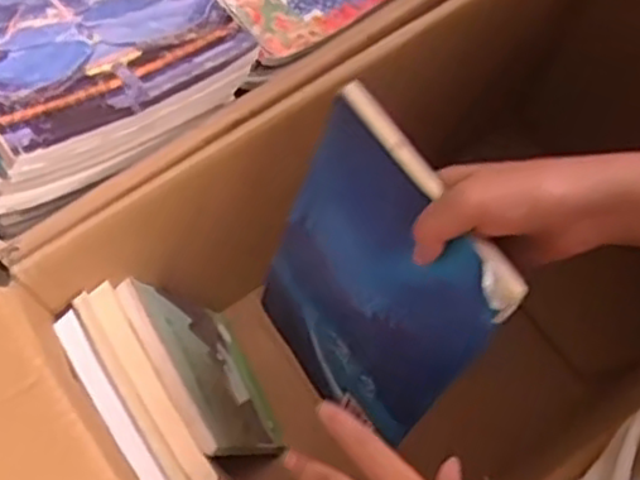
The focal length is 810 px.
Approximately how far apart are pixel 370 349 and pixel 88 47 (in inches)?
10.92

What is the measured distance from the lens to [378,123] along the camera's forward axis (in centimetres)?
44.5

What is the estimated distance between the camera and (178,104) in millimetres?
551

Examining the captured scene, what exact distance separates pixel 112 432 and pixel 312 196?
207 millimetres

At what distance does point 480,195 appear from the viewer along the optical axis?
40.2 centimetres

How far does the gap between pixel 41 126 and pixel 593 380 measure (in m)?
0.576

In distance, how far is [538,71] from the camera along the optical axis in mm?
731

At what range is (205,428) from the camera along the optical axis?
57.9 centimetres

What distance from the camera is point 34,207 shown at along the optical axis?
555mm

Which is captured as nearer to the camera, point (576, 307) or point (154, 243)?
point (154, 243)

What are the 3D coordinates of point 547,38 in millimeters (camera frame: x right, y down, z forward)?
(194, -172, 692)

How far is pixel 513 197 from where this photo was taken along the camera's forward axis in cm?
39.5

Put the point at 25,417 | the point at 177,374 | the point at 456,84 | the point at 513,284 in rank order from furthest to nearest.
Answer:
the point at 456,84 > the point at 177,374 > the point at 25,417 > the point at 513,284

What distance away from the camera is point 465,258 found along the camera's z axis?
42.1cm

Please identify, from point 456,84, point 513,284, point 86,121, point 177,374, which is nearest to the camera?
point 513,284

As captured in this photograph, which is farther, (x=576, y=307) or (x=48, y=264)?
(x=576, y=307)

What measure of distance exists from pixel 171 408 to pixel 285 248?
0.139 metres

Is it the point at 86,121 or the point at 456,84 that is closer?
the point at 86,121

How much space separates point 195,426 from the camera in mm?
574

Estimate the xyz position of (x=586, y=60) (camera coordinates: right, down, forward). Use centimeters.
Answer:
(23.1, -15.6, 70.2)

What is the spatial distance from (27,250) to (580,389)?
553mm

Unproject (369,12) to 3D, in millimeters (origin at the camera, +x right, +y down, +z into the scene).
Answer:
(38, -174, 619)

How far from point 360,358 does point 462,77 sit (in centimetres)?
34.3
